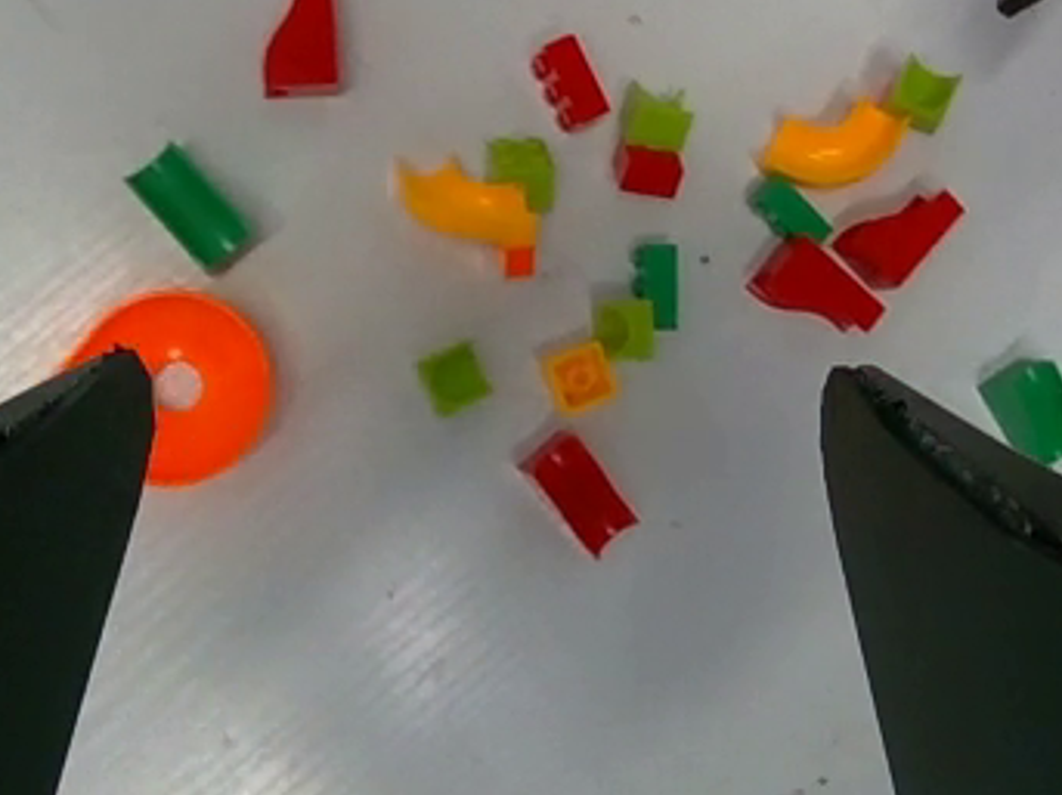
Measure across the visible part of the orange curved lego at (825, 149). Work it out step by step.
Actual size ≈ 4.0 cm
Endpoints: (764, 165), (902, 129)
Size in the image = sqrt((902 - 764)^2 + (165 - 129)^2) = 143 px
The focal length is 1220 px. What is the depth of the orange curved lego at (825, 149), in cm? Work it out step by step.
Distance from the camera = focal length * actual size / size in the image = 1220 * 4.0 / 143 = 34.1 cm
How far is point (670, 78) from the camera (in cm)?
34.8
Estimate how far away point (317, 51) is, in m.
0.314
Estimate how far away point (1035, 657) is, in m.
0.088
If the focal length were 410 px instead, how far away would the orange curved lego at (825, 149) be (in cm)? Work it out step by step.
Distance from the camera = focal length * actual size / size in the image = 410 * 4.0 / 143 = 11.5 cm
